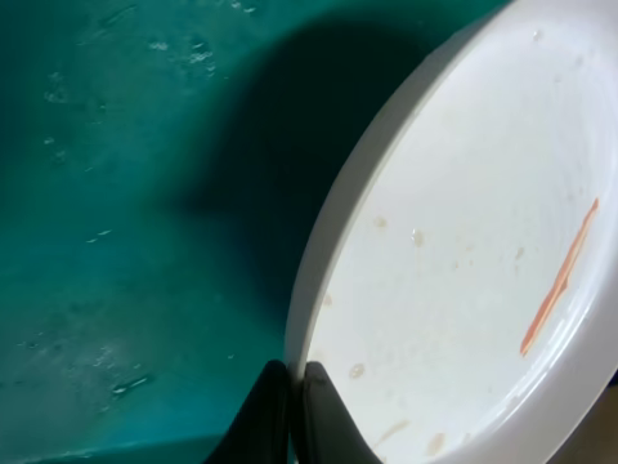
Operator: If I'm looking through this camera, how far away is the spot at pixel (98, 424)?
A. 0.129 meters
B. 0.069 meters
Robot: A. 0.129 meters
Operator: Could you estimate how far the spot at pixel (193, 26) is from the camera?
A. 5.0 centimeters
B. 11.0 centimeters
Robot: B. 11.0 centimeters
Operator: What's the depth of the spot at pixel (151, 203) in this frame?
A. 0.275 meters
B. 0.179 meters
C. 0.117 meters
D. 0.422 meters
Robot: C. 0.117 meters
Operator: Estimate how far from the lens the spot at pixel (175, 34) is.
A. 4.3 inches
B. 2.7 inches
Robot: A. 4.3 inches
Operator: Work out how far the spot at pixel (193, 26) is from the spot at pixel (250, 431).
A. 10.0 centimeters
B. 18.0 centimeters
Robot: A. 10.0 centimeters
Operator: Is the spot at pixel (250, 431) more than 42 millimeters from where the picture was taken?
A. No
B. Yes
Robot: B. Yes
